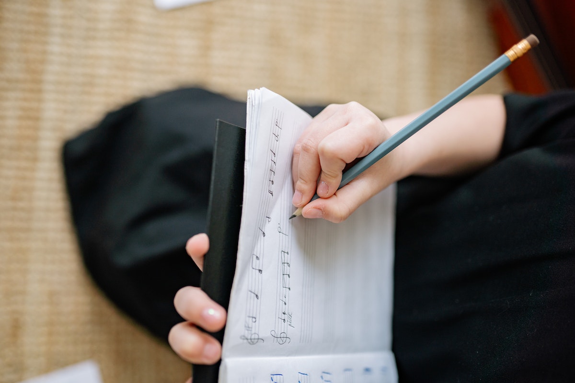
(1) So how long's the pencil seen at [436, 110]?
Solution: About 17.5 cm
(2) From this vantage point, how far off is the pencil seen at [436, 110]?
Solution: About 30.0 cm
(3) Hey, how wide's the pencil seen at [436, 110]?
Solution: About 0.6 cm
